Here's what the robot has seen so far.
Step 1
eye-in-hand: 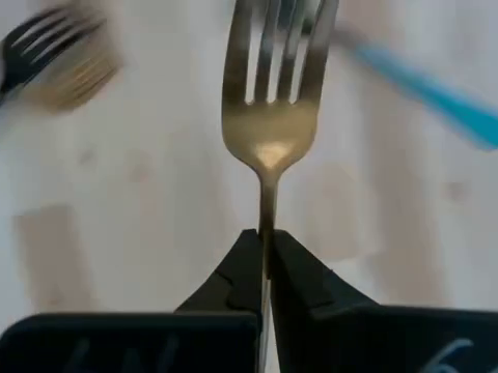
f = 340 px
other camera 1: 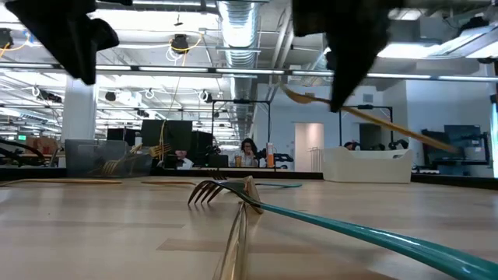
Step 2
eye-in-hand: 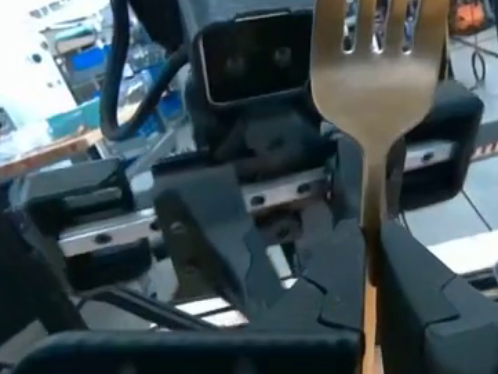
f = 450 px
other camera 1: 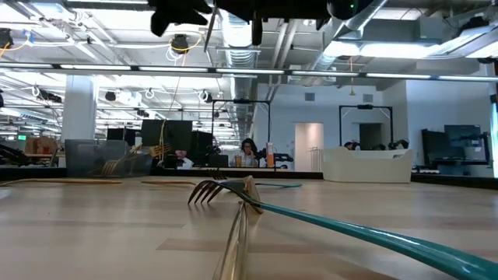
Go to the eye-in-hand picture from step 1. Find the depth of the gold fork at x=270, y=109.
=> The gold fork at x=270, y=109 sits about 10.6 cm away.
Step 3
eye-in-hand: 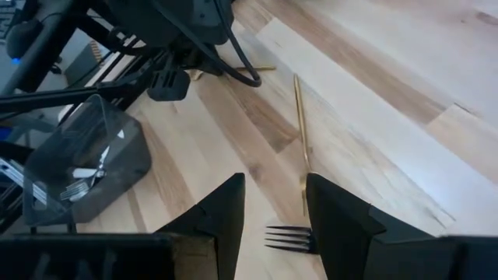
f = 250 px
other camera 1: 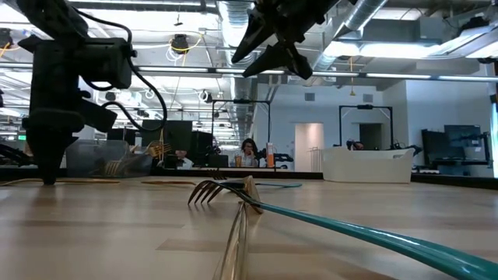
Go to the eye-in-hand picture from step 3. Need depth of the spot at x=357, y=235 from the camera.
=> That's 6.3 cm.
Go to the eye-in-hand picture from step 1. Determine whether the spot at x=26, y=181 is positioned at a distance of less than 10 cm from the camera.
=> No
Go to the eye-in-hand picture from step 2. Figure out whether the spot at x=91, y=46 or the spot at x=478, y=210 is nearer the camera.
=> The spot at x=478, y=210, I think.
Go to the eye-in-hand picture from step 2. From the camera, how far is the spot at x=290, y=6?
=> Its depth is about 15.5 cm.
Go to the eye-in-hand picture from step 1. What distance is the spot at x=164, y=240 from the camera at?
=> I'd say 20.7 cm.
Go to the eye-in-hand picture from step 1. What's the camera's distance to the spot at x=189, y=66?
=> It's about 20.3 cm away.
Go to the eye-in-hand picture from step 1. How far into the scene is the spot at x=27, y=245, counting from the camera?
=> Close to 20.2 cm.
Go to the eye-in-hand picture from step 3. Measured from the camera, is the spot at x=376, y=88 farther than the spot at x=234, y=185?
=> Yes
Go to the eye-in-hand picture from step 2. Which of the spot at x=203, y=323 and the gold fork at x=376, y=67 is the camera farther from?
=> the spot at x=203, y=323
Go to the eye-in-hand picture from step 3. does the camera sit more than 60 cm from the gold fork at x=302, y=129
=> No
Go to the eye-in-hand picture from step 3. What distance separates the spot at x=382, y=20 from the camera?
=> Its depth is about 31.3 cm.
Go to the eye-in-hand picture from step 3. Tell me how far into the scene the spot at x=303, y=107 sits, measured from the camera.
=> Around 32.3 cm.
